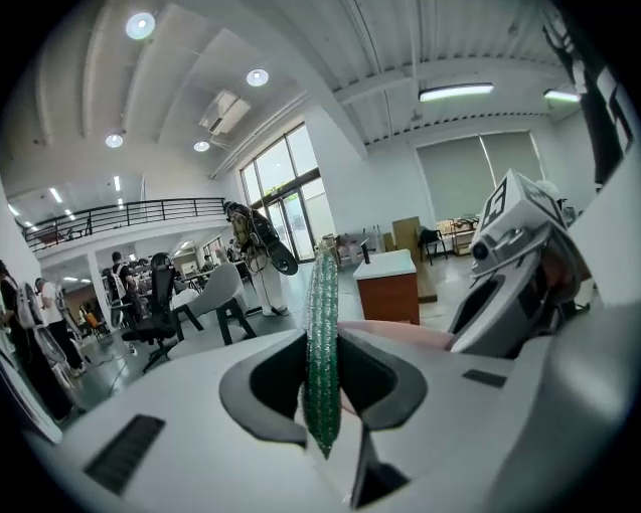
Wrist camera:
- How far away from the viewer does the point at (268, 273) sit, in metres?
- About 1.70 meters
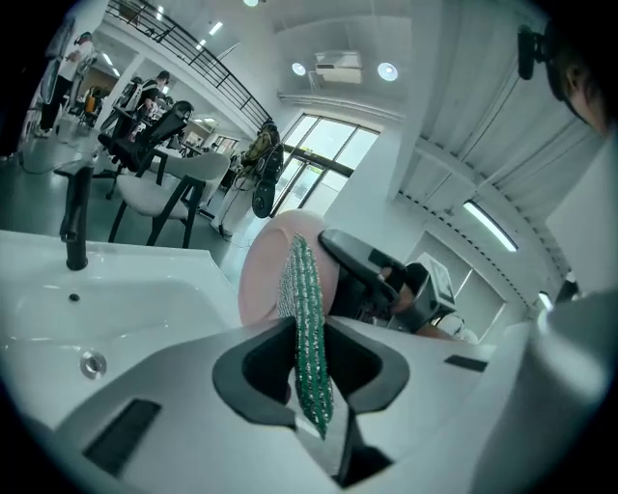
- How far away from the viewer does the point at (254, 120) sit, in metres?
- About 4.33 meters
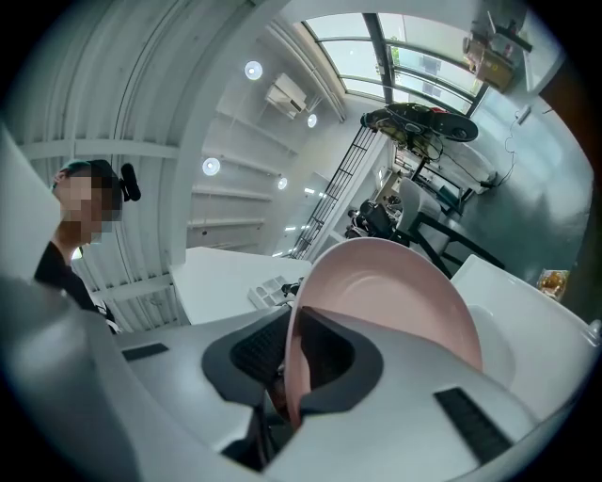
- How far away from the viewer does the point at (322, 156) sit, in metres?
- About 5.65 meters
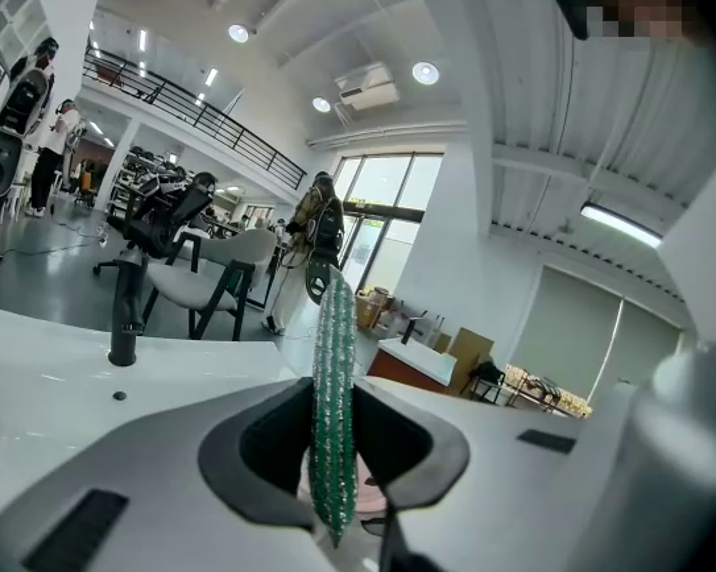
- How far away from the viewer does the point at (460, 235) sit, in metres?
- About 3.53 meters
